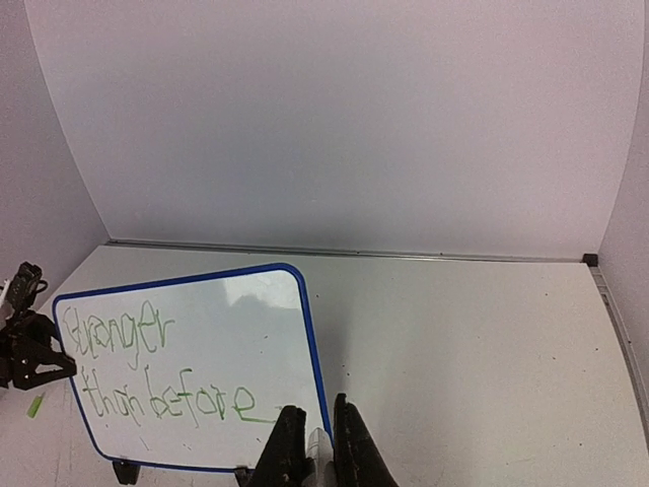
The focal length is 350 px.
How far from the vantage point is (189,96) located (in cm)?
55.5

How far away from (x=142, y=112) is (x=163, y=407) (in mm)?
551

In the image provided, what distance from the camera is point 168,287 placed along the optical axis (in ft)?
0.996

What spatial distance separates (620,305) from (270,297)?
1.758 ft

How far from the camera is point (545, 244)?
531 millimetres

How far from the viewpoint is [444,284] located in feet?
1.717

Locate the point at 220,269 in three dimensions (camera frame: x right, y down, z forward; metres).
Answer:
(-0.186, 0.047, 0.653)

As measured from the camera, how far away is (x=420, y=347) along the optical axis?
17.24 inches

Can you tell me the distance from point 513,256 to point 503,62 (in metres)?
0.339

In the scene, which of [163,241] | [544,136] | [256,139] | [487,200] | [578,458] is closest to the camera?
[578,458]

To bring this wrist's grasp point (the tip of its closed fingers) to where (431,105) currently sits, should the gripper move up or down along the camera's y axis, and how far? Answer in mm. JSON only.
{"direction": "up", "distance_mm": 252}

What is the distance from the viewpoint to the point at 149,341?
30.8 centimetres

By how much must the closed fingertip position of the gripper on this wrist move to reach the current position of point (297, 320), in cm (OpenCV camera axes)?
(-2.0, 1.6, 21.5)

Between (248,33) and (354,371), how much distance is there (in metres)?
0.509

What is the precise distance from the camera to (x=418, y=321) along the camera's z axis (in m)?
0.476

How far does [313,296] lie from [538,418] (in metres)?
0.373

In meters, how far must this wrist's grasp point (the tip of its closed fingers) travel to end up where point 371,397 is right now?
0.332

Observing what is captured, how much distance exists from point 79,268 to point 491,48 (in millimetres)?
972

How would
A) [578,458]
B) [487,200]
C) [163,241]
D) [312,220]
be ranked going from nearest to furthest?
[578,458] < [487,200] < [312,220] < [163,241]

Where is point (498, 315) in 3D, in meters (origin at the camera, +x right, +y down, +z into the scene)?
(0.262, 0.102, 0.454)

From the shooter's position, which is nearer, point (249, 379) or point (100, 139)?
point (249, 379)

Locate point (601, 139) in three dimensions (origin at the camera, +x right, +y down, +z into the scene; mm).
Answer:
(431, -159, 391)

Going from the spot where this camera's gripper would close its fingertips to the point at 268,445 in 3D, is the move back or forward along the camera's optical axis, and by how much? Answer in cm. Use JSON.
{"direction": "back", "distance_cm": 2.3}

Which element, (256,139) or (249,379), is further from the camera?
(256,139)

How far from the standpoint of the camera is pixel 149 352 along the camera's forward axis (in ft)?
1.015

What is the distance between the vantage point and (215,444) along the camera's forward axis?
315mm

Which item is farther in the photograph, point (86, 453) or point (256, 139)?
point (256, 139)
